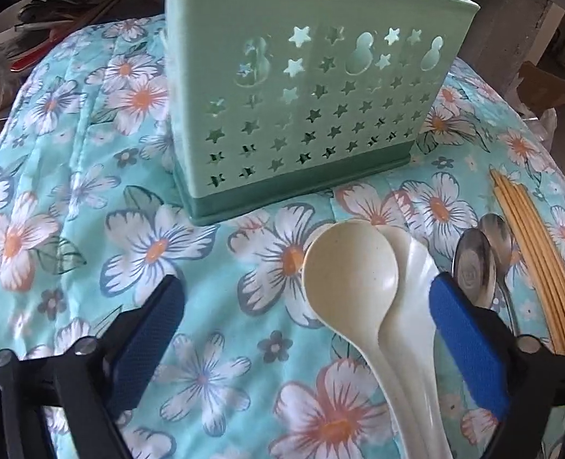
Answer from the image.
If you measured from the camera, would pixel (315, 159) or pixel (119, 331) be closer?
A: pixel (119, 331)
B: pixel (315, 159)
A
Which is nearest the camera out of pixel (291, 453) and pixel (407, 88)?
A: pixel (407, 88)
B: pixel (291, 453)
B
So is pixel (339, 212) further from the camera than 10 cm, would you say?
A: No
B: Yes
B
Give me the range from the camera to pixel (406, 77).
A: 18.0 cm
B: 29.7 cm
A
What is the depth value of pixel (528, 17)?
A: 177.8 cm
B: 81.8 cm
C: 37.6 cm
C
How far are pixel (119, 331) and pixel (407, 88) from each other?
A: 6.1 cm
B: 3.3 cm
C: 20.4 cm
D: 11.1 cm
C
